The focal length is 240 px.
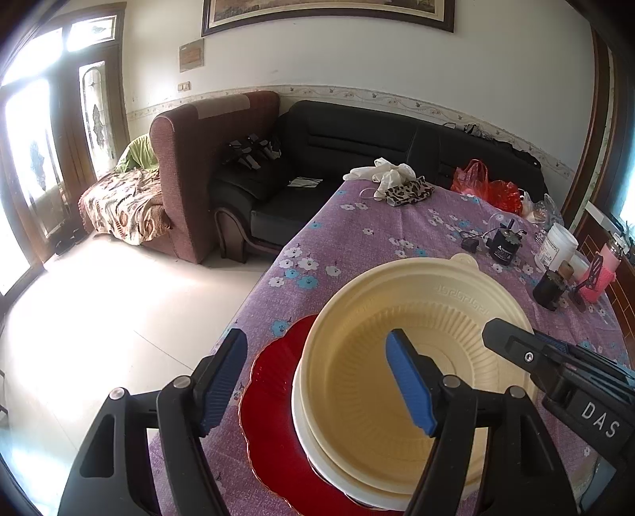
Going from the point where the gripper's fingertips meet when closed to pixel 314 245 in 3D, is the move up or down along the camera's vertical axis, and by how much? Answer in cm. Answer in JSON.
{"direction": "up", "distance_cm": 6.7}

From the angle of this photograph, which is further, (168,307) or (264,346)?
(168,307)

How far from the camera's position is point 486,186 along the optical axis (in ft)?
3.027

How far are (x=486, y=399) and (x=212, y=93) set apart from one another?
2.388 metres

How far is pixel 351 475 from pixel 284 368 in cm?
12.3

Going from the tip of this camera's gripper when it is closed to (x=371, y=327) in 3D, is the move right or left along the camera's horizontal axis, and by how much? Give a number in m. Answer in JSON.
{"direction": "right", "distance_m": 0.038}

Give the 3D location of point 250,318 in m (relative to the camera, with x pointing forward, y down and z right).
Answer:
(0.272, 0.059, -0.078)

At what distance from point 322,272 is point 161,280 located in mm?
1376

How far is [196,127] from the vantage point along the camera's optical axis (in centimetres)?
90.3

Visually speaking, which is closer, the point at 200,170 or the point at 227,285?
the point at 200,170

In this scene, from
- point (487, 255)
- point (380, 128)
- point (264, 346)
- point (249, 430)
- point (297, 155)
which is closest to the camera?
point (249, 430)

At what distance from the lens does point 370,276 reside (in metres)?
0.162

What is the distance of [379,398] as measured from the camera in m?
0.141

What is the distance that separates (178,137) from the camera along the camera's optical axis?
2.764 feet

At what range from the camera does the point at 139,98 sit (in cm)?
168.4

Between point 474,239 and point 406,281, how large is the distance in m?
0.352

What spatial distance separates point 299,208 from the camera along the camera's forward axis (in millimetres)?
1172

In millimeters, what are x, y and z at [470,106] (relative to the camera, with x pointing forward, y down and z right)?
(1121, -1073, 1018)

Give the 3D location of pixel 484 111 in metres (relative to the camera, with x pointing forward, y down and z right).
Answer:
(1.098, -1.049, 1.125)

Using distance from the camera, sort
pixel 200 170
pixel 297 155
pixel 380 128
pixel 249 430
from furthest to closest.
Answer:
1. pixel 297 155
2. pixel 380 128
3. pixel 200 170
4. pixel 249 430

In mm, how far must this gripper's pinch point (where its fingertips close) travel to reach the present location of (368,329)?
52

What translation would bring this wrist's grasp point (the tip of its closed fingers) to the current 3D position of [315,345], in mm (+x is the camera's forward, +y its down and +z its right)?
(8, 11, -1)

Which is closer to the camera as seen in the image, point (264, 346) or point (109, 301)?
point (264, 346)

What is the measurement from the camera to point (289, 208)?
3.835 ft

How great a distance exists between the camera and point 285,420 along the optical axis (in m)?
0.178

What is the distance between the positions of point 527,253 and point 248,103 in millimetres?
1528
